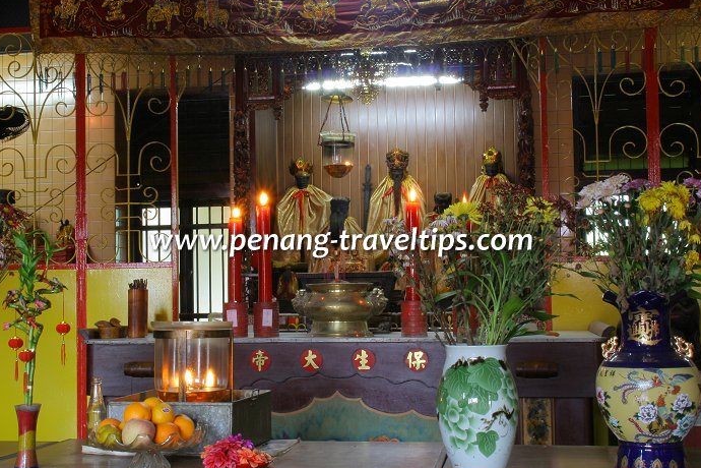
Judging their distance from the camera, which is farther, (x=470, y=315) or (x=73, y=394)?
(x=73, y=394)

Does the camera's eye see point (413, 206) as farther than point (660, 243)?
Yes

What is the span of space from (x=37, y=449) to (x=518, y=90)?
4.03 m

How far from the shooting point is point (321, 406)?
12.4 ft

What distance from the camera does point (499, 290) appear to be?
6.12ft

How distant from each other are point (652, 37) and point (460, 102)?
4.04 metres

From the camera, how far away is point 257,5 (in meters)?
4.63

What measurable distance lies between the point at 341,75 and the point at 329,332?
2.64m

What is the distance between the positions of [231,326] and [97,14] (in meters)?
2.99

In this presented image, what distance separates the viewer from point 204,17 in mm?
4649

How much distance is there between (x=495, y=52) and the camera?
5.52m

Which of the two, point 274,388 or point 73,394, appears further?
point 73,394

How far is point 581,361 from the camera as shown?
12.0 feet

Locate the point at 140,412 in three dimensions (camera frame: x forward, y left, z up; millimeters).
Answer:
(1851, 440, -373)

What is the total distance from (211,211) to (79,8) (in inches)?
161

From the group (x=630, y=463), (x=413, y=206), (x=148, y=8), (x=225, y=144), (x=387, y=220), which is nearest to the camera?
(x=630, y=463)

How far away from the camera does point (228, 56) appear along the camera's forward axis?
215 inches

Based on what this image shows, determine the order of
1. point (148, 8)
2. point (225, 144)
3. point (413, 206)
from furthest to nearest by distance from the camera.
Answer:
point (225, 144) > point (148, 8) > point (413, 206)

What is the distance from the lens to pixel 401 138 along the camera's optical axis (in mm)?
8547

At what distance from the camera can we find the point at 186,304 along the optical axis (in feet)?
27.8

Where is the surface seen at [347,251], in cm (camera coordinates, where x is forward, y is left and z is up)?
(747, 2, -15)

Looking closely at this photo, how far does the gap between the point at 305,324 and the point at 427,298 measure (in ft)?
8.43

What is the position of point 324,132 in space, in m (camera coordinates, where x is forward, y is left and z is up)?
(7.85, 0.23, 0.89)
